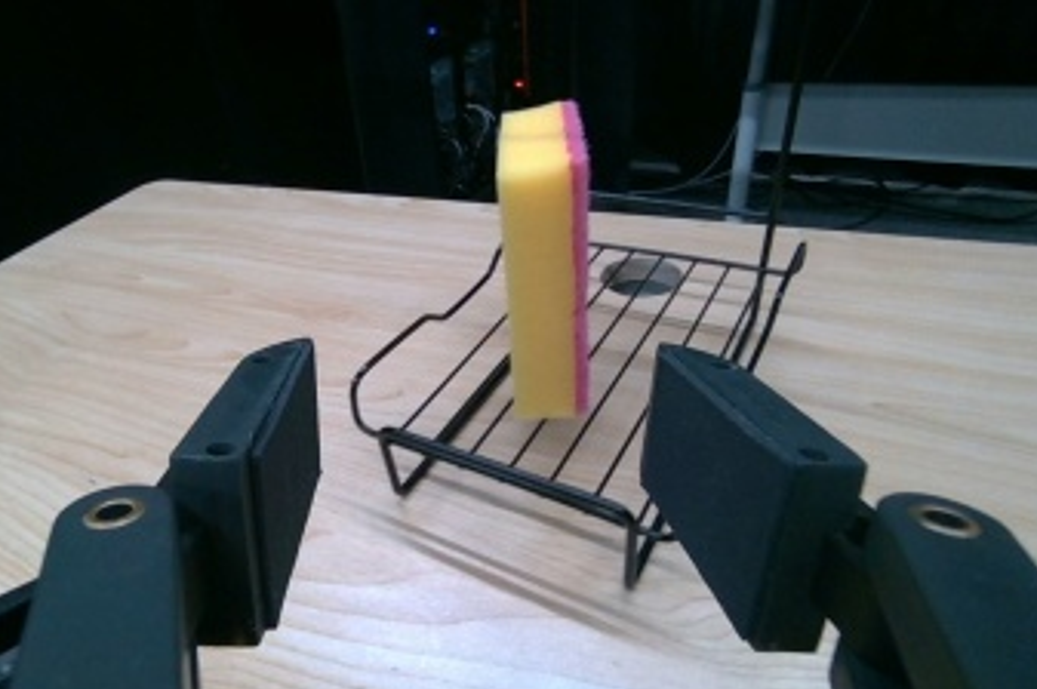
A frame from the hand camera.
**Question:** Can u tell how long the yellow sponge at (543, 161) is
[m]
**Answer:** about 0.123 metres

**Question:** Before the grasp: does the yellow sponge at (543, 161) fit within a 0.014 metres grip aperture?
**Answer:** no

